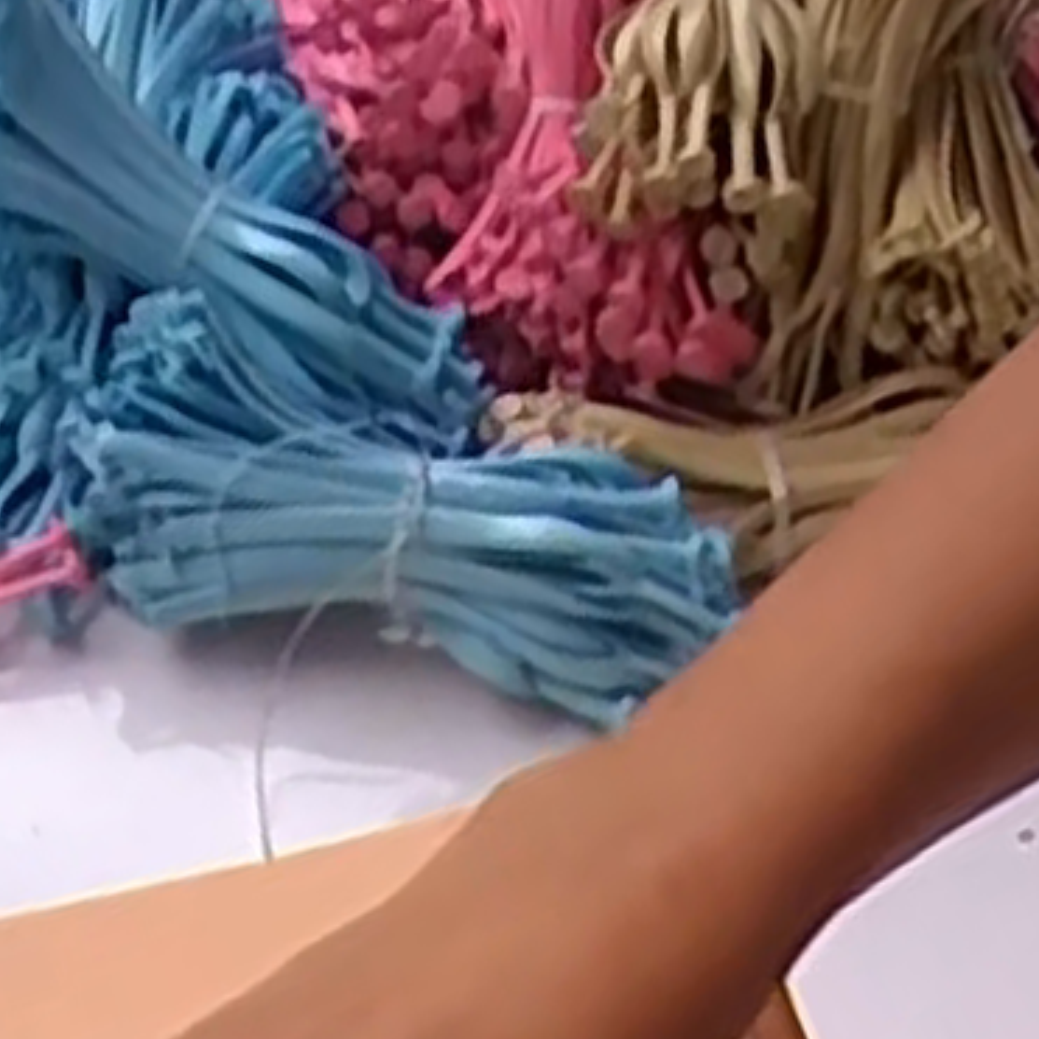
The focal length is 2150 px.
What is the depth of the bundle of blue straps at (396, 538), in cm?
69.8
